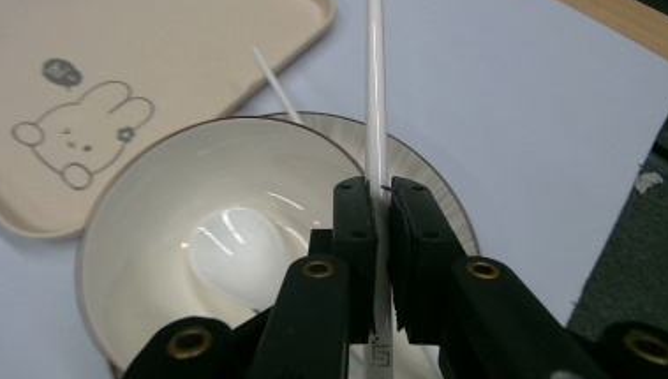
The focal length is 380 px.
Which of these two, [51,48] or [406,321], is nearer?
[406,321]

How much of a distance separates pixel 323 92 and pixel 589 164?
19.4 cm

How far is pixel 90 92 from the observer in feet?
0.86

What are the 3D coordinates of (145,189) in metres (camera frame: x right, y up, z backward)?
(-0.080, 0.000, -0.165)

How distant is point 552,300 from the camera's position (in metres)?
0.22

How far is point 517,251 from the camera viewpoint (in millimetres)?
230

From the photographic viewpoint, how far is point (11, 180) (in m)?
0.23

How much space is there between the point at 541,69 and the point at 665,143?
3.594 ft

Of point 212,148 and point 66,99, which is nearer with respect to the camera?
point 212,148

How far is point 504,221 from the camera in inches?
9.39

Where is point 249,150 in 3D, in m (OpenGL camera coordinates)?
(-0.039, 0.018, -0.179)

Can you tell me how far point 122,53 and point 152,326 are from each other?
20.8cm

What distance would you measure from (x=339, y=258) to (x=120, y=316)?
4.50 inches

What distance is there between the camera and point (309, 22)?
11.84 inches

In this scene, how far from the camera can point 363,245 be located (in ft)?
0.26

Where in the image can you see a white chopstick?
(376,90)

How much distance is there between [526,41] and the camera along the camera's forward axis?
31.0cm

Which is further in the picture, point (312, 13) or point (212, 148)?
point (312, 13)
